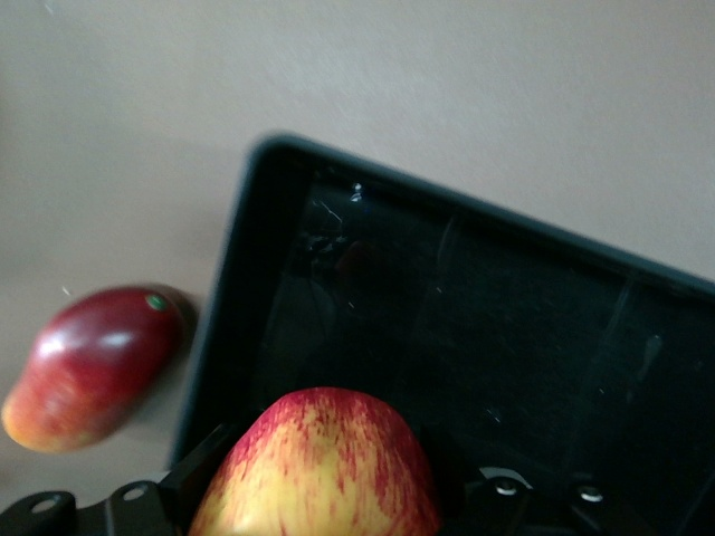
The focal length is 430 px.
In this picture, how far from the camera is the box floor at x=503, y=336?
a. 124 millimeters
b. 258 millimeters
b.

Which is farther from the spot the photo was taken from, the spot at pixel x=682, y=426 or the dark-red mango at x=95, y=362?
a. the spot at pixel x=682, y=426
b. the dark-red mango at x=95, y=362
a.

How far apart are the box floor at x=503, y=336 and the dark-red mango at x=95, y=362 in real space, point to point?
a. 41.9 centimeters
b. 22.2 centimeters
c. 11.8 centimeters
b.

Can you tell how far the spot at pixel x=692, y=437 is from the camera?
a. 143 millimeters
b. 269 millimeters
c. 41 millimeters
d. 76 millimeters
b.

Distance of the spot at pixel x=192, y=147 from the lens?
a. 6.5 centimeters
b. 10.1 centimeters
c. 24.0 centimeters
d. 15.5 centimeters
c.

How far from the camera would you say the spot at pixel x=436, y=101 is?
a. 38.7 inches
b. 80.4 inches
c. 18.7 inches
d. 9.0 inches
d.

